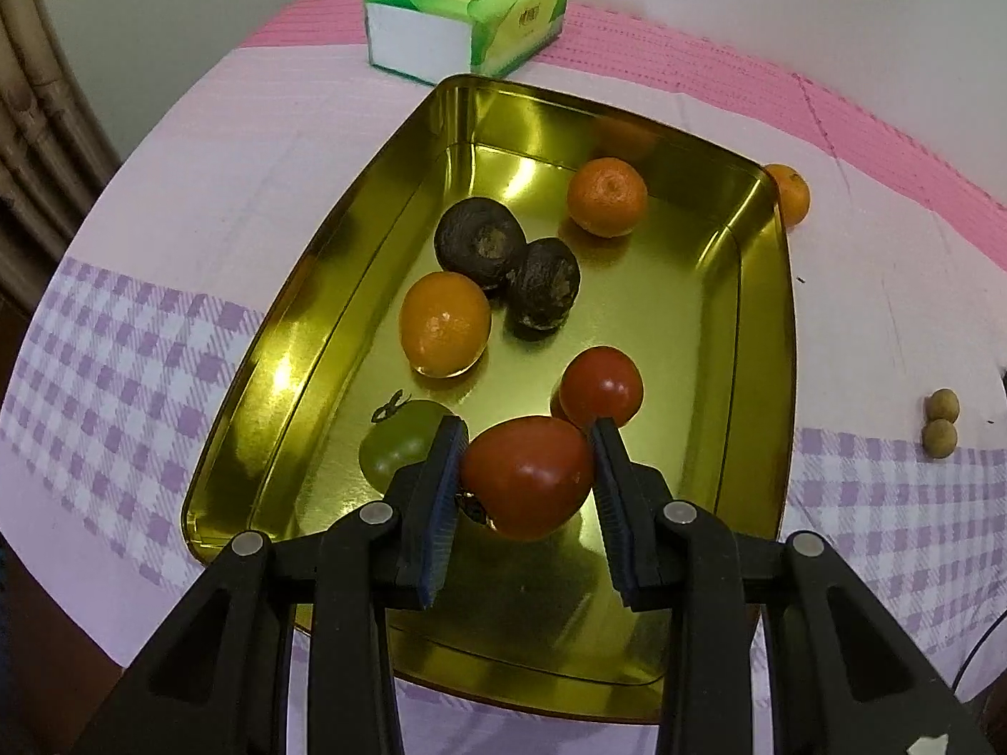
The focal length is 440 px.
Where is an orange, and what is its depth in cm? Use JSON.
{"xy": [446, 313], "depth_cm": 15.4}
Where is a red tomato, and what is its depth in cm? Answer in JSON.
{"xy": [601, 384], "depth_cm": 15.2}
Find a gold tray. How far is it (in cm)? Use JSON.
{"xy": [529, 626], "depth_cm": 13.2}
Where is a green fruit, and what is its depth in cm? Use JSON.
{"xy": [402, 432], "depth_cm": 13.1}
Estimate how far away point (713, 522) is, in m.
0.073
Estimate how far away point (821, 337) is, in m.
0.206
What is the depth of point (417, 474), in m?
0.090
